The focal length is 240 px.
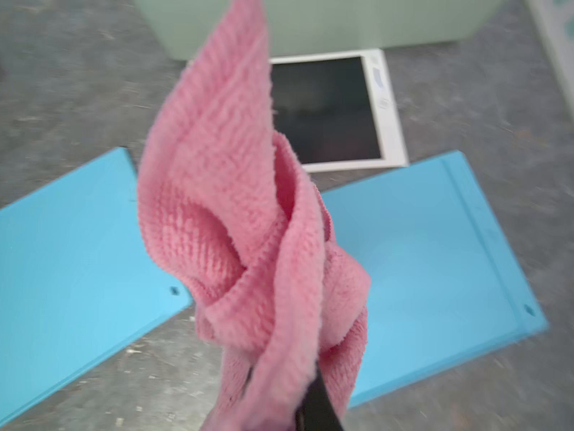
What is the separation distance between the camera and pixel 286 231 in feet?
0.221

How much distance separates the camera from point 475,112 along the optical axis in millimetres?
311

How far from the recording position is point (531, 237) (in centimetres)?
27.3

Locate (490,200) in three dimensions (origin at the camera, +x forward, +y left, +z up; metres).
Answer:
(0.283, -0.237, 0.016)

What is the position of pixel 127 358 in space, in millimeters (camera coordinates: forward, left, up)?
(235, 156, -130)

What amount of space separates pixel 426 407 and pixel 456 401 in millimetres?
30

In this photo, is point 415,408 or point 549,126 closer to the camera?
point 415,408

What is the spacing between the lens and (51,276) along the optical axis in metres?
0.251

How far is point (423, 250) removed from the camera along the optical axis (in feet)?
0.868

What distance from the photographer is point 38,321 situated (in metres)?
0.240

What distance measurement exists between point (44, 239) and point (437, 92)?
1.632 feet

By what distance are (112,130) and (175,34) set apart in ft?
0.432

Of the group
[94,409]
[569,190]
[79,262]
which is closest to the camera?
[94,409]

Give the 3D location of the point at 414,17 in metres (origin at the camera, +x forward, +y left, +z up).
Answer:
(0.284, -0.150, 0.218)

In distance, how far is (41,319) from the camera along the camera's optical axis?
0.790 ft

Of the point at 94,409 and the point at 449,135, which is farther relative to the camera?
the point at 449,135

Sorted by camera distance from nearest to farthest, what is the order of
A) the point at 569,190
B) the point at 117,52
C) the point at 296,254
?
the point at 296,254, the point at 569,190, the point at 117,52

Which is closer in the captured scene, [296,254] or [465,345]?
[296,254]

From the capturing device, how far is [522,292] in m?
0.257

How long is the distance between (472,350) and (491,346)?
0.066 feet

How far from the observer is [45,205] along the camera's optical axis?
0.269 meters

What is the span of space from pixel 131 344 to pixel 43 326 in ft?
0.300

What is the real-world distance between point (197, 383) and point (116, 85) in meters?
0.346
